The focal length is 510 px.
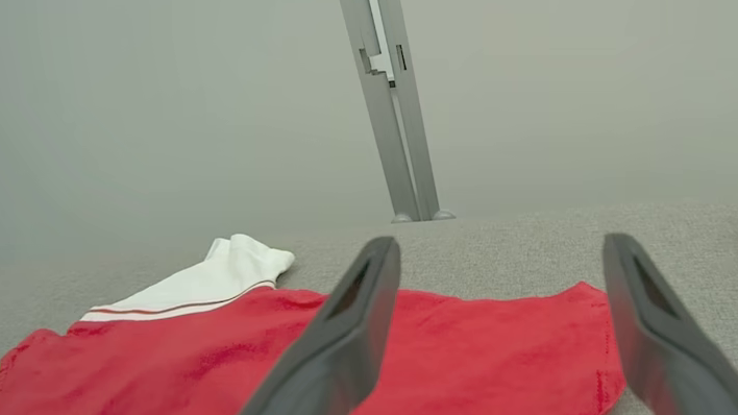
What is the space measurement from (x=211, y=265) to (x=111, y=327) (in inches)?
3.63

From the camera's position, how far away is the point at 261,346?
1.147 feet

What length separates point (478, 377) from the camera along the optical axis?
28.5 centimetres

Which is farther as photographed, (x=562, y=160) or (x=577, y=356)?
(x=562, y=160)

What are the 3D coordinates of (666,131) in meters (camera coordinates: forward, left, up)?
(0.662, -0.421, 0.109)

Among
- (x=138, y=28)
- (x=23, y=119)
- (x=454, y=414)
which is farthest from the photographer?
(x=23, y=119)

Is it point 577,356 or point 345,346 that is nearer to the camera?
point 345,346

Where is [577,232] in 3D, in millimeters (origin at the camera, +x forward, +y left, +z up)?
(419, -180, -22)

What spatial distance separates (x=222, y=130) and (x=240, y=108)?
5.2cm

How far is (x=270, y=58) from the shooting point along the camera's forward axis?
0.80 m

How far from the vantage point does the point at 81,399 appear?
1.202 ft

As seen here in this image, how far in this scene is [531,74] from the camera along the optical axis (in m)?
0.69

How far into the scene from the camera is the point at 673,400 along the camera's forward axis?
6.5 cm

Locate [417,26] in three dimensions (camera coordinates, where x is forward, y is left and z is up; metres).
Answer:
(0.712, -0.068, 0.250)

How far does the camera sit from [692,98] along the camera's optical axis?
0.63 m

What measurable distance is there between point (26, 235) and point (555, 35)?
1.03m

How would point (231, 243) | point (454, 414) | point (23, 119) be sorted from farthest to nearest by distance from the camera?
point (23, 119) > point (231, 243) > point (454, 414)

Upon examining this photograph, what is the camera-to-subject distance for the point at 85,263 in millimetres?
615

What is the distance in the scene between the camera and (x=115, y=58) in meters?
0.88

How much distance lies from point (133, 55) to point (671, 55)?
0.79 m

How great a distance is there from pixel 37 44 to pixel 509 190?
771 millimetres

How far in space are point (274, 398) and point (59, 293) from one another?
0.55 meters
